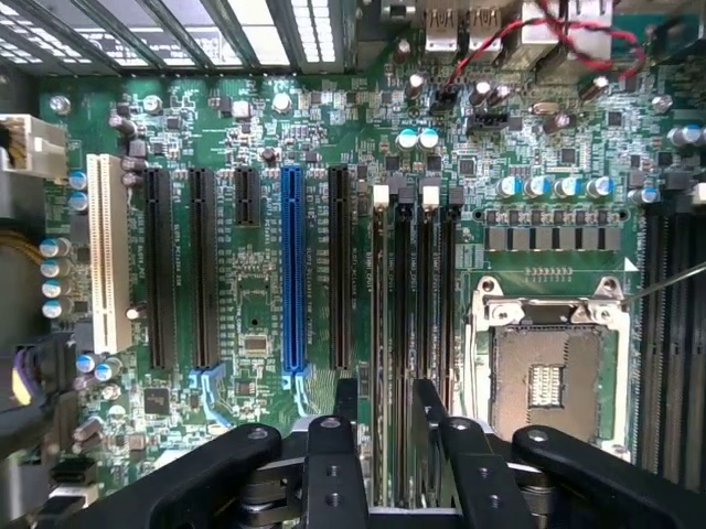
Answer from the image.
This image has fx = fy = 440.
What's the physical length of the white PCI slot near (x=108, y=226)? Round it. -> About 9 centimeters
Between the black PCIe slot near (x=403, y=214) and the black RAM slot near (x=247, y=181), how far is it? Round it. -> About 7 centimeters
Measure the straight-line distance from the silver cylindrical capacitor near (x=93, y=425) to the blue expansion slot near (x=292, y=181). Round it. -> About 15 centimeters
